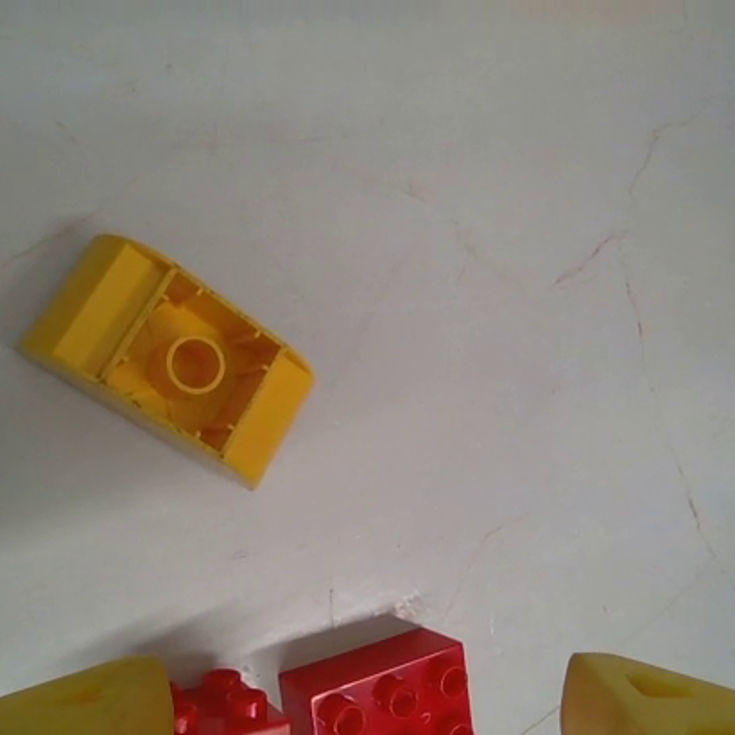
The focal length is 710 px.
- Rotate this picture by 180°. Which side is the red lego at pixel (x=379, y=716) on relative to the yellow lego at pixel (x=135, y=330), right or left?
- Left
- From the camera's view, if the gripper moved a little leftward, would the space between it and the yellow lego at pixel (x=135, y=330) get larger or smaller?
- Smaller
